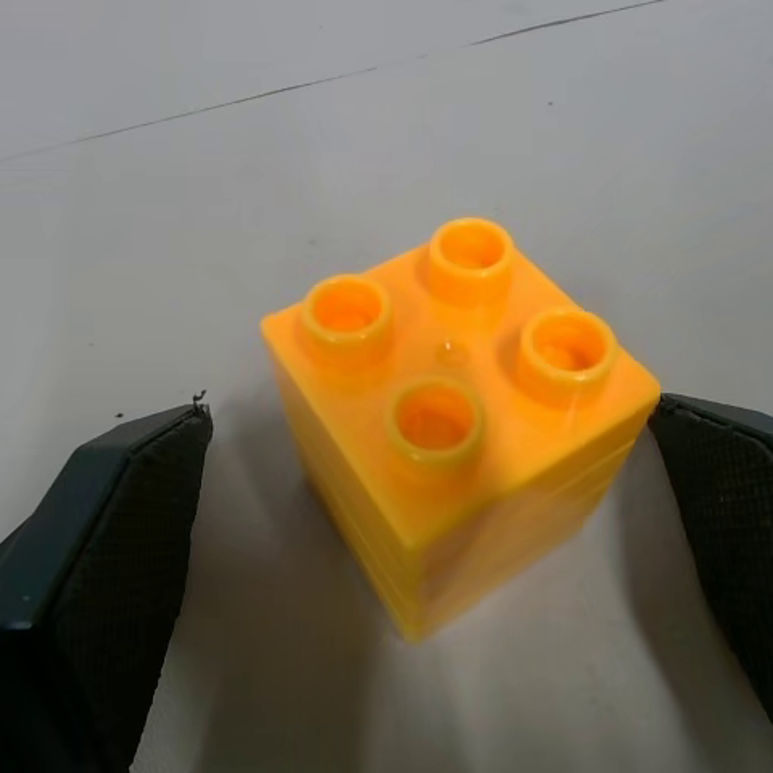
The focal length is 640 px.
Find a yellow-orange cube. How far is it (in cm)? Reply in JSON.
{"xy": [467, 411], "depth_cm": 6.7}
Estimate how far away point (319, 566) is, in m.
0.092
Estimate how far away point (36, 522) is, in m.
0.062
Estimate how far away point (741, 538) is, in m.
0.075
